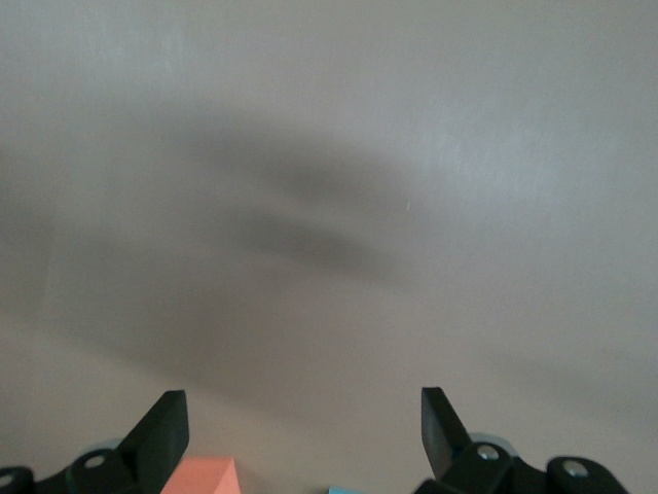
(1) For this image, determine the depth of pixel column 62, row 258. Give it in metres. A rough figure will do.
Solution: 0.41
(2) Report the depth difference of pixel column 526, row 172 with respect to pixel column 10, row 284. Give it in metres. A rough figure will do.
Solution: -0.11
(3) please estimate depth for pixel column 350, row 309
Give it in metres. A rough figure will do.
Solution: 0.37
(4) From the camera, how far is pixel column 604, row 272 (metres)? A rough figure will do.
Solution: 0.33
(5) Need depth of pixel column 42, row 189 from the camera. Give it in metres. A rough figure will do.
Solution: 0.40
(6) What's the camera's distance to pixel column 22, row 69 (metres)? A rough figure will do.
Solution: 0.37
